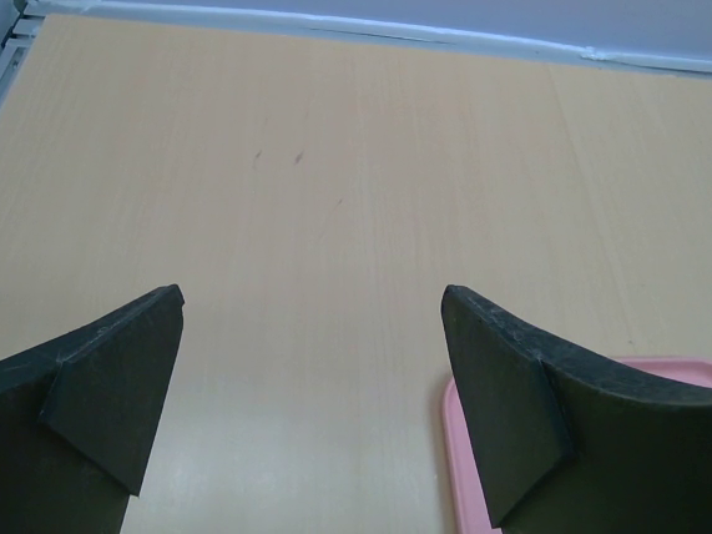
Distance from the fingertips to the pink tray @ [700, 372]: 0.34 metres.
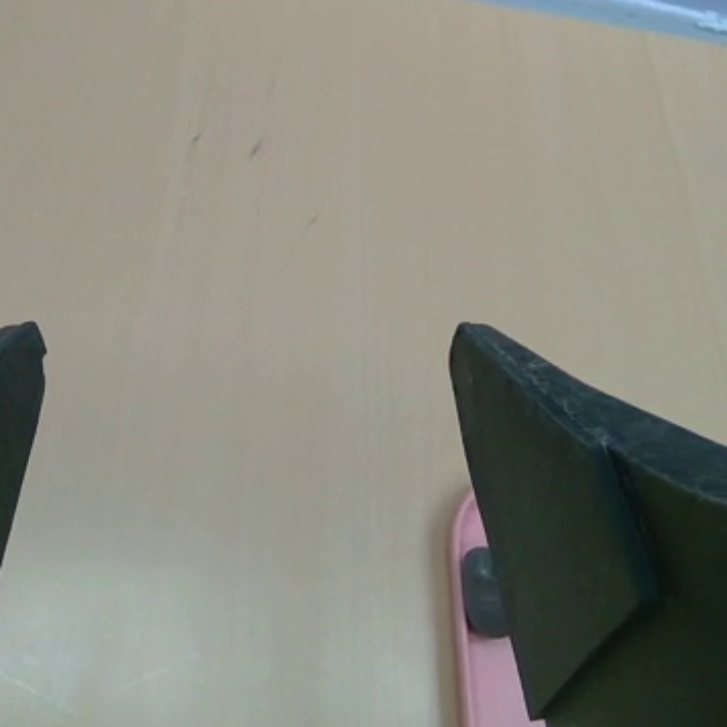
Distance from the fingertips to the pink tray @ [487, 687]: 0.23 metres.
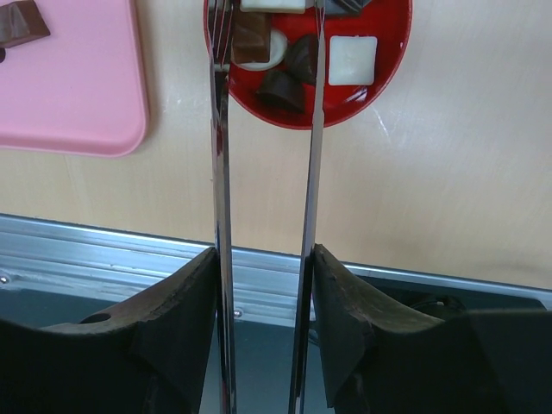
Distance from the fingertips to the brown chocolate @ [21, 23]: 0.21 metres.
